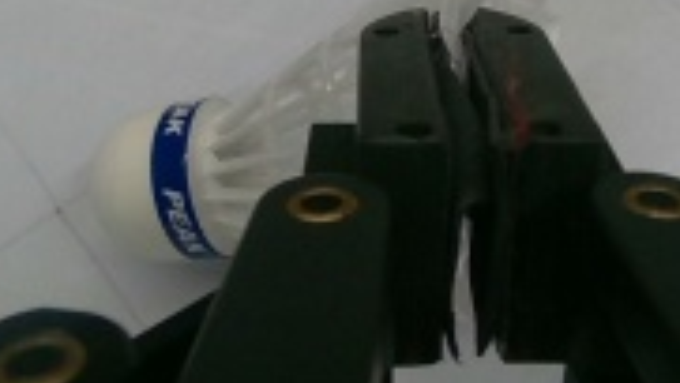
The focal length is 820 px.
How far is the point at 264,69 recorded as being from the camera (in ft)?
0.52

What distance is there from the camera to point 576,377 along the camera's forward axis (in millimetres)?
85

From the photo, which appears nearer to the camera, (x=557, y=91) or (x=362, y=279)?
(x=362, y=279)

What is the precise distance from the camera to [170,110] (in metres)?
0.12

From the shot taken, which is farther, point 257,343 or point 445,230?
point 445,230

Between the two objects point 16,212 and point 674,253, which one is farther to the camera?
point 16,212

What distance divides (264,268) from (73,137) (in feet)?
0.32

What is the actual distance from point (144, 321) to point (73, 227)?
0.02 meters

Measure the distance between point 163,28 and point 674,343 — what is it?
12.6 cm

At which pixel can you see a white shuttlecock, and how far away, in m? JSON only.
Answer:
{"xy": [249, 148], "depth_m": 0.113}

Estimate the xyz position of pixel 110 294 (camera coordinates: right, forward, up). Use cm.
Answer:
(-3.8, 14.3, -1.7)

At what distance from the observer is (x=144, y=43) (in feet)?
0.53

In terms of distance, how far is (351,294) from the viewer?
0.219 ft

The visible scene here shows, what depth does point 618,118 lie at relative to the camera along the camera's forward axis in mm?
151

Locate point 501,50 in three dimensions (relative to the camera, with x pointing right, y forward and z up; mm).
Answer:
(22, 107, 19)

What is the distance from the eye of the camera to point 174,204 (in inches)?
4.82

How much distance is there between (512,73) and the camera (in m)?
0.10

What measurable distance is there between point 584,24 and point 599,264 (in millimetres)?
96
